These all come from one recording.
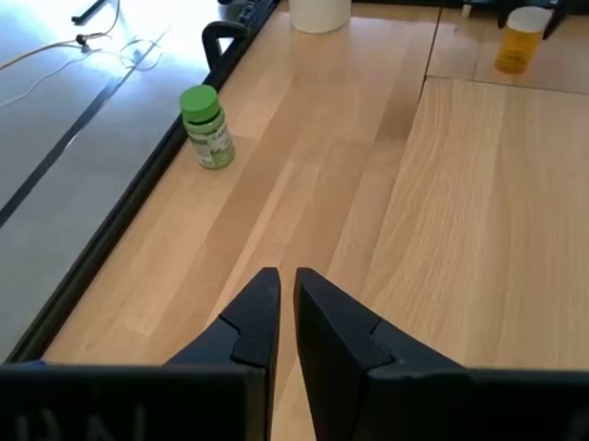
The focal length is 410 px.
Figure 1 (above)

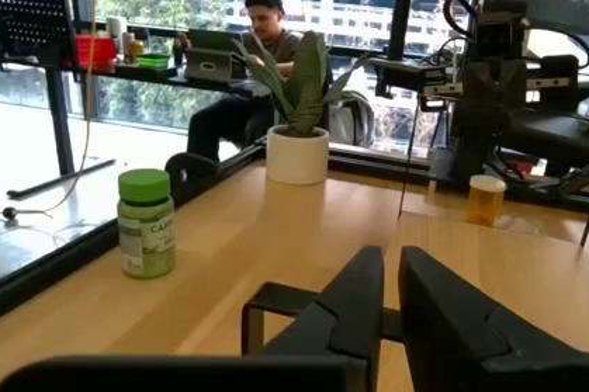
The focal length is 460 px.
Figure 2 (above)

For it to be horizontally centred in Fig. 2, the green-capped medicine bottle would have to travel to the right.
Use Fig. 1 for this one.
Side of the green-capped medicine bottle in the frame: left.
